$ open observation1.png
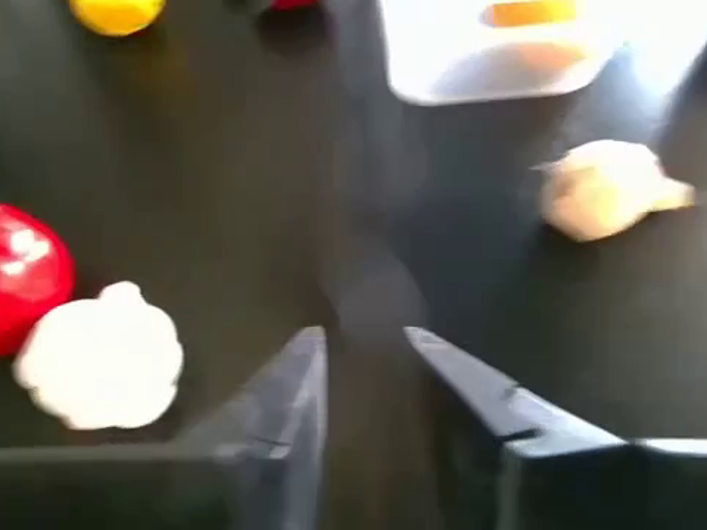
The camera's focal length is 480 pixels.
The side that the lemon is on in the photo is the left.
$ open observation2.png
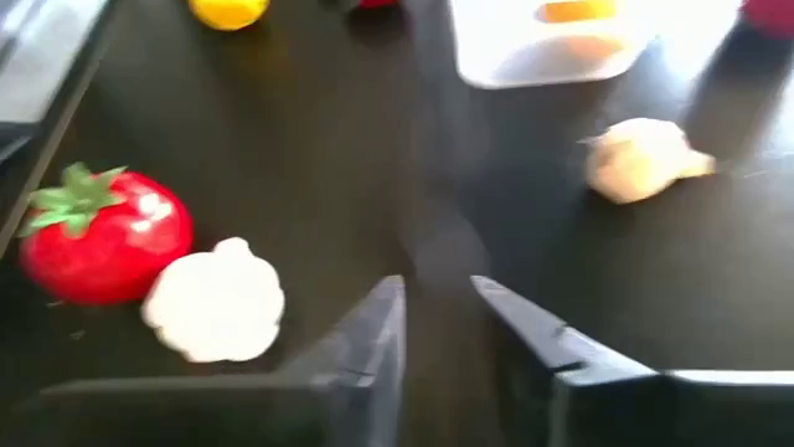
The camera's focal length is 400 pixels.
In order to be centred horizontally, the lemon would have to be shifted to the right.
